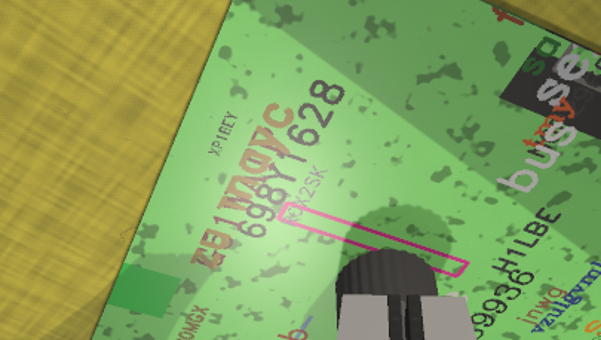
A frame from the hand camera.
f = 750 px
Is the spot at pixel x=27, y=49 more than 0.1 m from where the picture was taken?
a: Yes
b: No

a

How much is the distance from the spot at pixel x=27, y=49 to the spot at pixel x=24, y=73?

0.008 m.

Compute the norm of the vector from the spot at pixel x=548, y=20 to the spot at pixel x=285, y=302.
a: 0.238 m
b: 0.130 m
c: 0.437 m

b

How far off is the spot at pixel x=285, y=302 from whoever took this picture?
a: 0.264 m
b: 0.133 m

a

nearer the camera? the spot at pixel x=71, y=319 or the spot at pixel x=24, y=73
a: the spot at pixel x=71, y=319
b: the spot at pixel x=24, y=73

b

